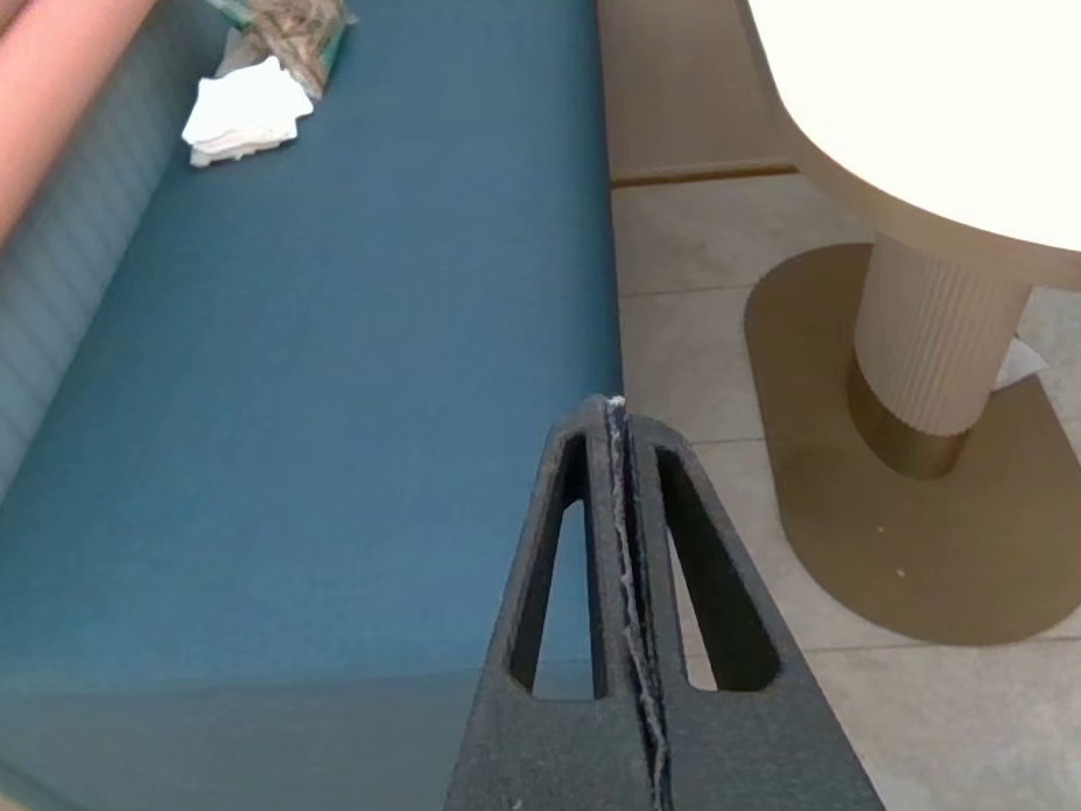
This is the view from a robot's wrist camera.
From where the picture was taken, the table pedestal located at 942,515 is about 1136 mm away.
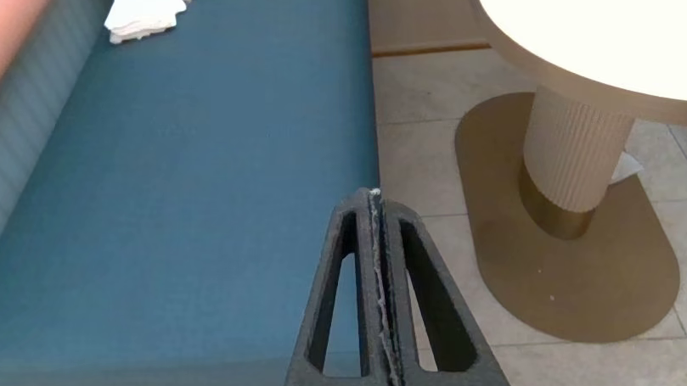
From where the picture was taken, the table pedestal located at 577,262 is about 1134 mm away.
